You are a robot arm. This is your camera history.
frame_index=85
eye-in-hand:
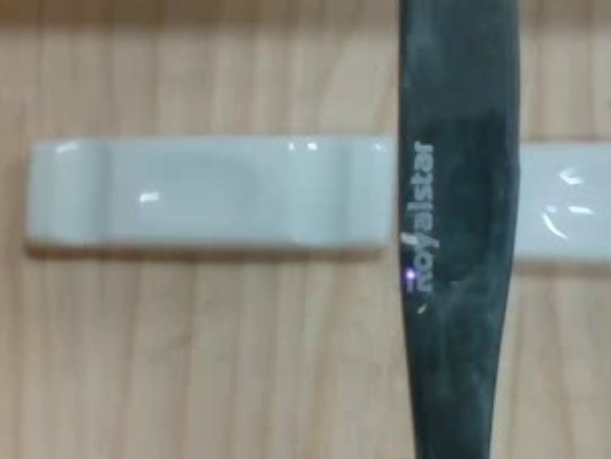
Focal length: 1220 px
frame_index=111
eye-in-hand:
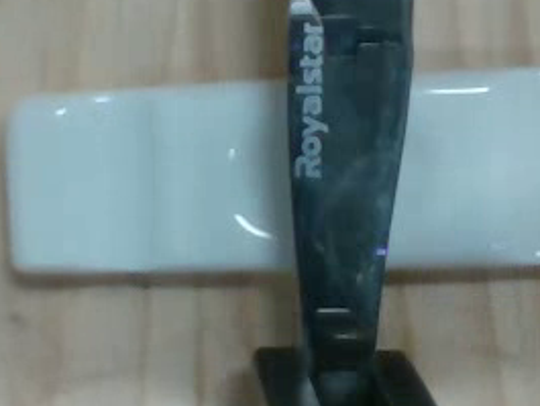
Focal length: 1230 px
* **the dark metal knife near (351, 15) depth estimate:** 7.3 inches
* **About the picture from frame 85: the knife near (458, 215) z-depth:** 6.7 inches
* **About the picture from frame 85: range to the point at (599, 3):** 15.1 inches
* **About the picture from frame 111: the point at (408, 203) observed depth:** 9.0 inches
